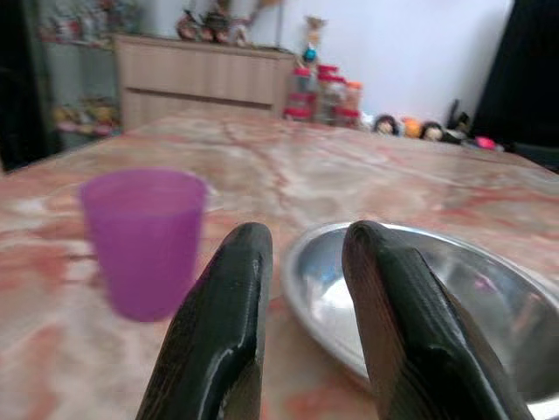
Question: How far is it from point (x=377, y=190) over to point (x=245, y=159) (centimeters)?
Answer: 21.9cm

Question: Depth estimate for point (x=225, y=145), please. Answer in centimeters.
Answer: 65.9cm

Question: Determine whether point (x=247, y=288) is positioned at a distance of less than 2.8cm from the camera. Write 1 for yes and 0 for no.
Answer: 0

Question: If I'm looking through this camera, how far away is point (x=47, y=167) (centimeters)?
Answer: 46.4cm

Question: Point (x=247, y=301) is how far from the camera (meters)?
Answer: 0.063m

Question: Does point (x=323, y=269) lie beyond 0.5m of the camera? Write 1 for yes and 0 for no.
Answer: 0

